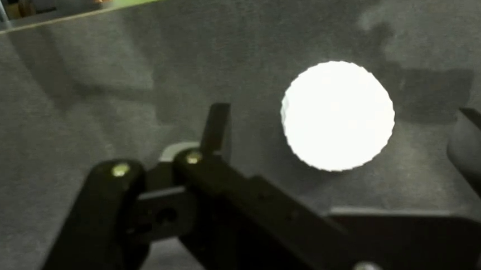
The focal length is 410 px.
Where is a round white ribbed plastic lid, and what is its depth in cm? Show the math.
Location: (336, 109)
Edges: (285, 133), (389, 98)
Apparent span = √((389 - 285)² + (133 - 98)²) = 110 px
Real span ≈ 5.3 cm
Depth = focal length · real span / apparent span = 410 · 5.3 / 110 = 19.8 cm
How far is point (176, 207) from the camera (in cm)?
11.3
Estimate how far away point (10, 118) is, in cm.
19.7
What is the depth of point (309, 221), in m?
0.084
